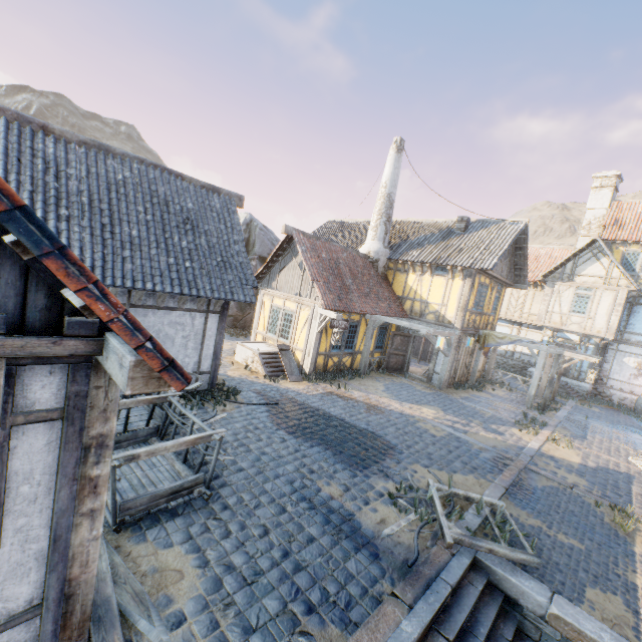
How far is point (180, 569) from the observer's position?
4020mm

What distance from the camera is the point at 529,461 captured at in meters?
9.25

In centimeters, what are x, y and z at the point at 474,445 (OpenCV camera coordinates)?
(461, 374, 962)

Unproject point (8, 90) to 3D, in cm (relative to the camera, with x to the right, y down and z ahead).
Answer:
(-7733, -5697, 7944)

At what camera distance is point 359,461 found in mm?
7402

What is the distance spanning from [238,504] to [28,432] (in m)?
3.73

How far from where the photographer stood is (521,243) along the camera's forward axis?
17.0 meters

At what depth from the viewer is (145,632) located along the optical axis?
3.28 meters

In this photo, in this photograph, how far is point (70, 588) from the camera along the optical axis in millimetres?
2887

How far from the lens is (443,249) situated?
642 inches

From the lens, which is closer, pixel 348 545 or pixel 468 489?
pixel 348 545

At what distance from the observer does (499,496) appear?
23.1 feet

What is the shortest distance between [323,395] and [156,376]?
9.56 m

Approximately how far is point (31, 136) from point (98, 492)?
25.4 ft

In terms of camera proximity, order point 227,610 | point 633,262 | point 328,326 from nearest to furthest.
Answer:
point 227,610 < point 328,326 < point 633,262

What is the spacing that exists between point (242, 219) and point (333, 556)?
19395 millimetres

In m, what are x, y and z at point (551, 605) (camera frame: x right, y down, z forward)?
(3.29, 4.07, 4.59)

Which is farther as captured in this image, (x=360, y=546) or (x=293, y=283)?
(x=293, y=283)

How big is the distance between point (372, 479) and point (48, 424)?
19.5 feet

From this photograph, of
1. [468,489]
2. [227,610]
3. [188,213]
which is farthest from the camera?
[188,213]

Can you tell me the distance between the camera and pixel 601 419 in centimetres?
1581

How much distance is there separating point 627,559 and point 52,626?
8.79 meters

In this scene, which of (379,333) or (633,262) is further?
(633,262)
